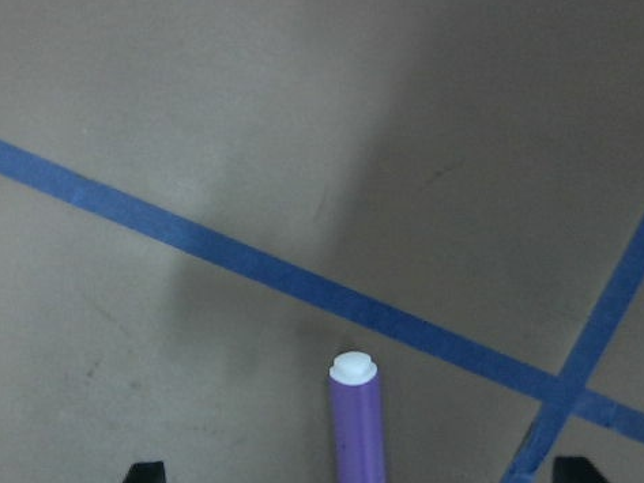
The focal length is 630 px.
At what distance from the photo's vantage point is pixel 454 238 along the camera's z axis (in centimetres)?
20.2

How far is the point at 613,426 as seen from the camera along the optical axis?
0.22 metres

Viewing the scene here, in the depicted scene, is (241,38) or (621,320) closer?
(241,38)

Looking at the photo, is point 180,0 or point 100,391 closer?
point 180,0

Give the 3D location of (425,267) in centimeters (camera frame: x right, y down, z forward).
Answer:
(3.3, 0.8, 20.3)

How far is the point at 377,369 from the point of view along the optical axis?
0.20 meters

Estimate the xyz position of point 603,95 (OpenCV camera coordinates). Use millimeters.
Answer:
(85, -44, 194)

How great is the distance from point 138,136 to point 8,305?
7.0 cm

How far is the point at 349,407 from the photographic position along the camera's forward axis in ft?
0.66

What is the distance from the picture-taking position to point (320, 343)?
0.682 feet

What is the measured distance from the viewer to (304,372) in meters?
0.21

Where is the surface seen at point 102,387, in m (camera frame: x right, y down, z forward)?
(-0.073, 0.049, 0.209)

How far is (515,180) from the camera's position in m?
0.20

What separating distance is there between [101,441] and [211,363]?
0.05 metres

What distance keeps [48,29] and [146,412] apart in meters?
0.13

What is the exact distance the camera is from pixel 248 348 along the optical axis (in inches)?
8.18

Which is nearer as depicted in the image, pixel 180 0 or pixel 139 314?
pixel 180 0

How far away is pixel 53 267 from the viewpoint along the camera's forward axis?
0.20m

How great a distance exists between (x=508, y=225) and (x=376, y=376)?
0.209ft

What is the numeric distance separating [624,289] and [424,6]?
0.11 metres

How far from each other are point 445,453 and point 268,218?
10.2cm
